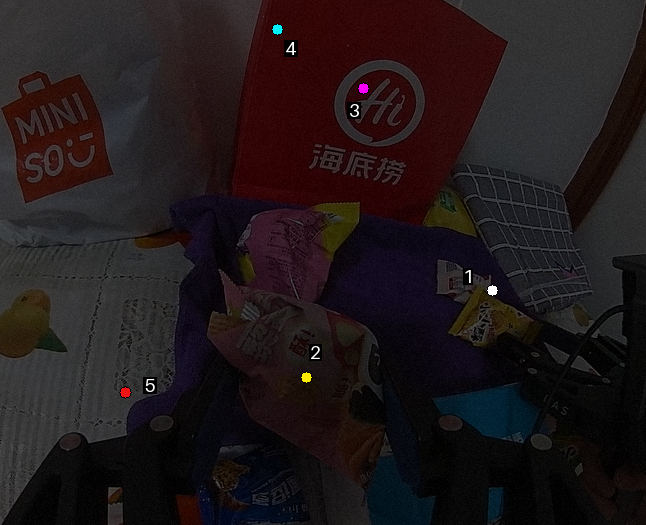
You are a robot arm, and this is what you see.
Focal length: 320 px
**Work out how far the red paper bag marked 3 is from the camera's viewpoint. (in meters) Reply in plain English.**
Roughly 0.243 meters.

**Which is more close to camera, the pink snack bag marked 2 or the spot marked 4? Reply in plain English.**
The pink snack bag marked 2 sits closer.

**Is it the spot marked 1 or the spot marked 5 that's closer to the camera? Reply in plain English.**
The nearer one is the spot marked 5.

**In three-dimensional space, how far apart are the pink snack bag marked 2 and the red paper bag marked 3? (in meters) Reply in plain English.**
Looks like 0.236 meters.

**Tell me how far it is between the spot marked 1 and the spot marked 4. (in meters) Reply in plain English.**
It comes to 0.348 meters.

